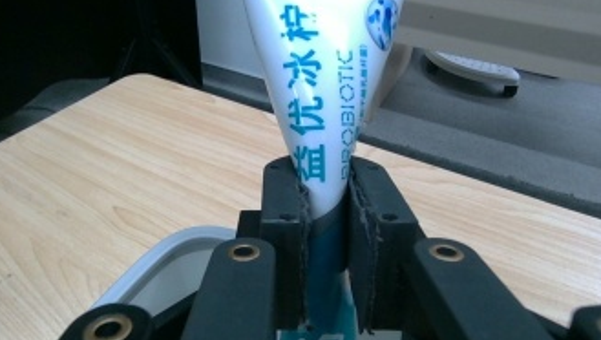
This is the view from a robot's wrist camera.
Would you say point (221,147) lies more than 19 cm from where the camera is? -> yes
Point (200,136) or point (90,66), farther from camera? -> point (90,66)
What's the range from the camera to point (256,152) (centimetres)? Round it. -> 37
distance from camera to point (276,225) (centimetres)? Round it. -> 8
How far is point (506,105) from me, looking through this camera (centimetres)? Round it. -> 162
